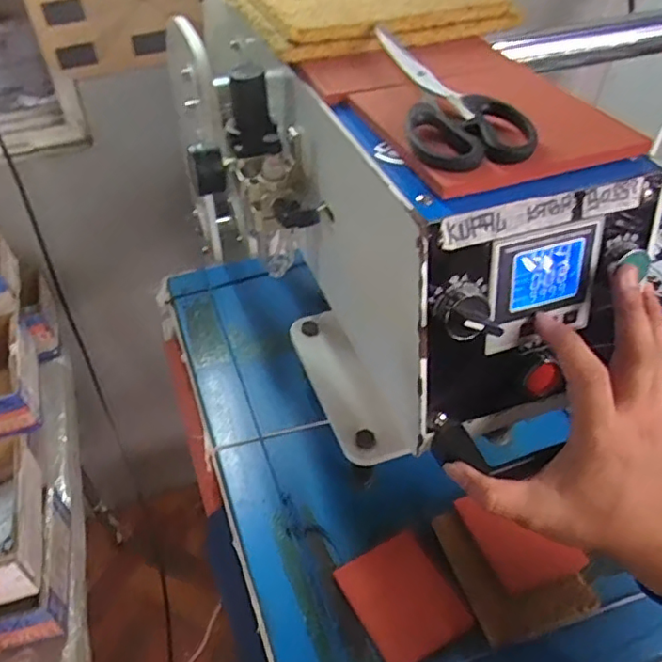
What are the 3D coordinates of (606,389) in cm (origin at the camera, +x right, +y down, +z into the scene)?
(15.5, 3.3, 32.7)

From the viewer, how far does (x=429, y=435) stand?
14.26 inches

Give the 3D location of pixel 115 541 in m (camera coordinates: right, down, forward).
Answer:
(-0.571, 0.556, 1.466)

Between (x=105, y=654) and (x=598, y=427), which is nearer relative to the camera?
(x=598, y=427)

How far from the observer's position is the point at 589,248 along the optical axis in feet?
1.122

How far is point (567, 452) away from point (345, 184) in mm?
226

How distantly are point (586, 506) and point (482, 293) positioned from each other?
137 mm

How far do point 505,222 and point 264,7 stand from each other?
0.287 metres

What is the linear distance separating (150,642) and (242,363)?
1.068m

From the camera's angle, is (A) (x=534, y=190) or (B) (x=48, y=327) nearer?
(A) (x=534, y=190)

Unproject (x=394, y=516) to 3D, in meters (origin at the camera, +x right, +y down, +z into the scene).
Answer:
(0.058, 0.171, 0.522)

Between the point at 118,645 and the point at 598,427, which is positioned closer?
the point at 598,427

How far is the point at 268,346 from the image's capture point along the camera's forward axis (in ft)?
2.194

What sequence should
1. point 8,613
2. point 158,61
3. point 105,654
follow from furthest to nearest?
point 105,654
point 158,61
point 8,613

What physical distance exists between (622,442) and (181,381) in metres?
0.503

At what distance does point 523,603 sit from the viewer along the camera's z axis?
466 mm

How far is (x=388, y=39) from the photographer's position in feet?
1.338

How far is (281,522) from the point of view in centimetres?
51.5

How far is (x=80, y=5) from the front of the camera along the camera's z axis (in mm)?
772

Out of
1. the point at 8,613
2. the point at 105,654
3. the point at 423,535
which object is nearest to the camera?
the point at 423,535

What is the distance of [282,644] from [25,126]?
0.842 m

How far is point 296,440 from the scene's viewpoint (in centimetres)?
58.3

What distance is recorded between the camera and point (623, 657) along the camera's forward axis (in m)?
0.441
